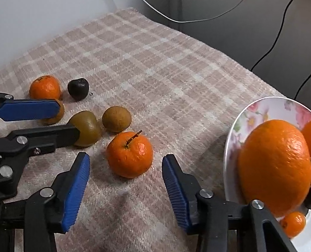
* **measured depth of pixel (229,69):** 0.243m.
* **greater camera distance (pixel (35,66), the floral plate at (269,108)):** Pixel (35,66).
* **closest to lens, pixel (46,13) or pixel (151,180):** Pixel (151,180).
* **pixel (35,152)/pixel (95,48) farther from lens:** Pixel (95,48).
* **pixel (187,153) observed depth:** 0.167m.
